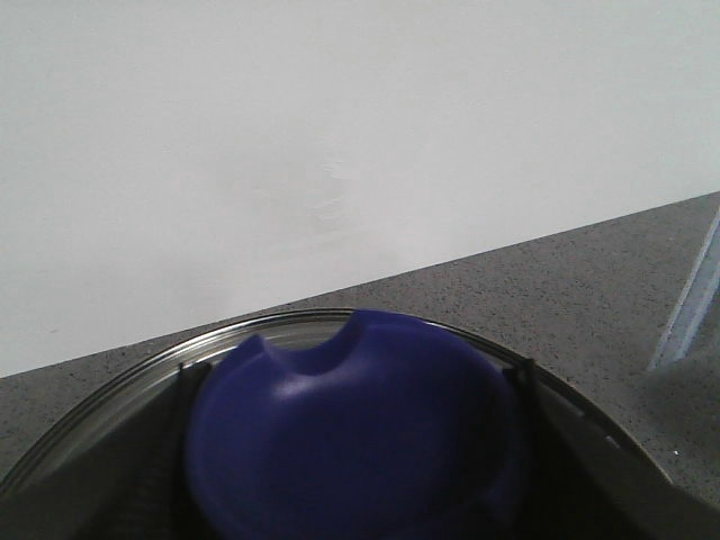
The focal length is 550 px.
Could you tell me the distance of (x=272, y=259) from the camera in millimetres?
413

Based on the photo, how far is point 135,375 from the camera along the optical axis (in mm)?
201

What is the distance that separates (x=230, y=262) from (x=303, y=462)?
0.315 metres

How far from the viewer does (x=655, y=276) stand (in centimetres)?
48.1

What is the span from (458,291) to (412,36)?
0.196 metres

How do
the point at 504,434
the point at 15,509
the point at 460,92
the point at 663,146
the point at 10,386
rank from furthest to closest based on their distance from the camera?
the point at 663,146 → the point at 460,92 → the point at 10,386 → the point at 504,434 → the point at 15,509

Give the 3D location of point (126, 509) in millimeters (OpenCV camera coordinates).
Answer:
(-29, 33, 70)

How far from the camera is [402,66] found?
37.4 cm

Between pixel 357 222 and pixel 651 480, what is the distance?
36.2cm

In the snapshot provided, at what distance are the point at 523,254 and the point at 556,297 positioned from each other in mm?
58

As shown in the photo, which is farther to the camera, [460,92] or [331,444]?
[460,92]

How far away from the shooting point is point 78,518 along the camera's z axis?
6.1 centimetres

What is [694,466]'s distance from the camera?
32.3cm

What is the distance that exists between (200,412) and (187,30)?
26.6 cm

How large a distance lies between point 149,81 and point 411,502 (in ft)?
0.934

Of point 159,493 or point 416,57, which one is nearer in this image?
point 159,493

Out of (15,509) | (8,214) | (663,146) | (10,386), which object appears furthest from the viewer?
(663,146)

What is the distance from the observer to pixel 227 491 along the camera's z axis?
8.8 cm

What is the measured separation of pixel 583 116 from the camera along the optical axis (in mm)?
471

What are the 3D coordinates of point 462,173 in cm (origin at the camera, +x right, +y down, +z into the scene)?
(8.2, -5.9, 44.6)

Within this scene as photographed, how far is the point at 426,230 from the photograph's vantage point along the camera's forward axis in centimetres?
46.3

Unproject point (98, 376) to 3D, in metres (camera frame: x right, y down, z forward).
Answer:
(-0.165, 0.081, 0.353)

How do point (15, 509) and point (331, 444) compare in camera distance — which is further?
point (331, 444)
